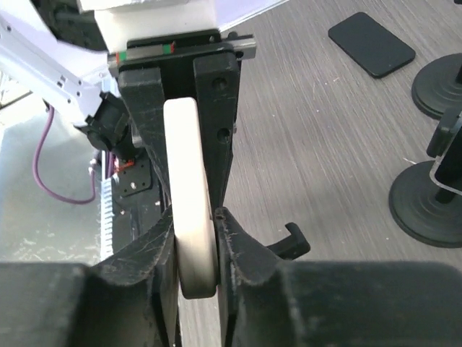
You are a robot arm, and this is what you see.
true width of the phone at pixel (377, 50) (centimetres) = 7.8
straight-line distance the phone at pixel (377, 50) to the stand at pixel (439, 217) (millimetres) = 291
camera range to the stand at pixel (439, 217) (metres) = 0.370
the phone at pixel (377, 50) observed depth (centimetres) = 51.1
